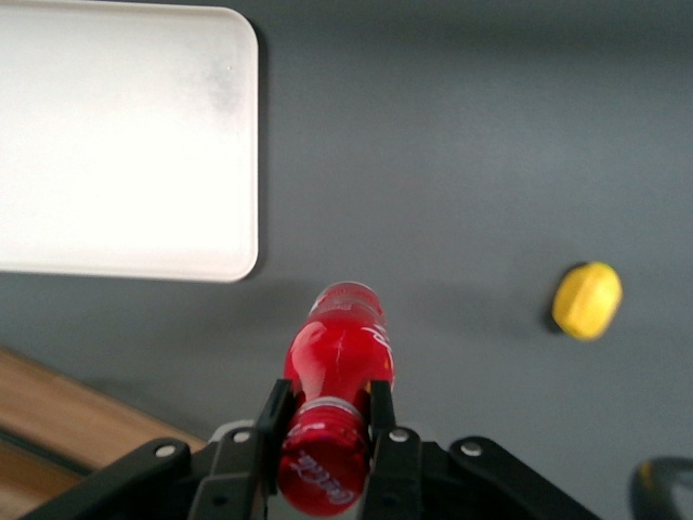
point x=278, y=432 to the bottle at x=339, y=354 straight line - 4 cm
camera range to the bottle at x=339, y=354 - 17 cm
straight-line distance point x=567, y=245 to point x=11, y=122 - 59 cm
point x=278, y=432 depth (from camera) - 13 cm
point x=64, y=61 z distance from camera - 41 cm
